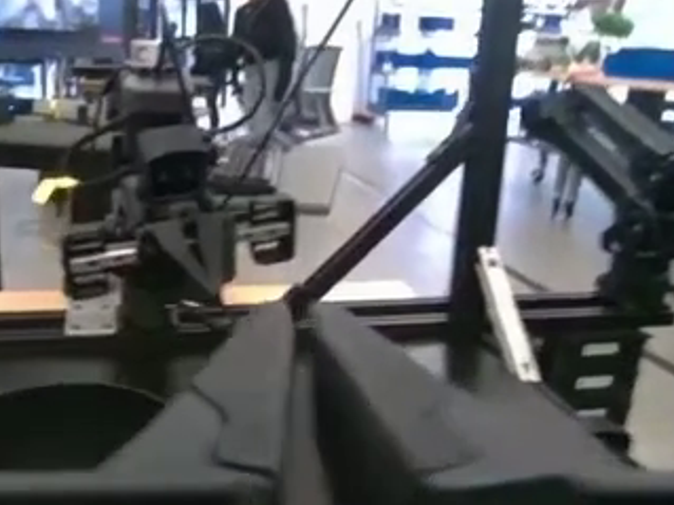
In this picture, how far from the camera is point (91, 47)?
A. 4.7 feet
B. 3.3 feet
A
Depth-wise, point (79, 96) or point (372, 98): which comes first?
A. point (372, 98)
B. point (79, 96)
B
Can you see whether point (182, 201) or point (632, 53) is farther from the camera?
A. point (632, 53)
B. point (182, 201)
A
closer one? point (639, 140) / point (60, 41)
A. point (639, 140)
B. point (60, 41)
A
